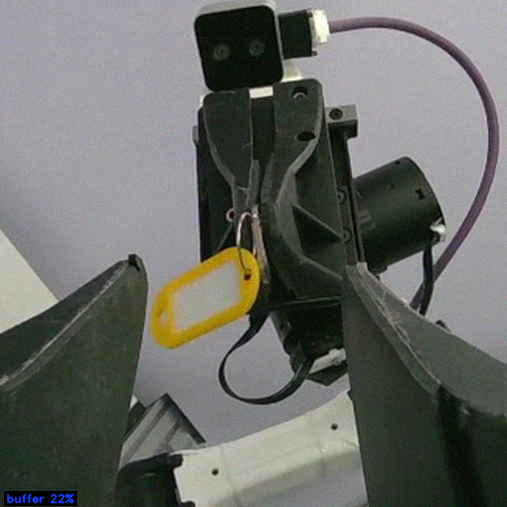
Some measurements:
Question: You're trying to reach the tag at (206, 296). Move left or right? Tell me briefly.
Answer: Should be left.

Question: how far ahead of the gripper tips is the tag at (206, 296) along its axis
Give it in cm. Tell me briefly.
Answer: It's 0.7 cm.

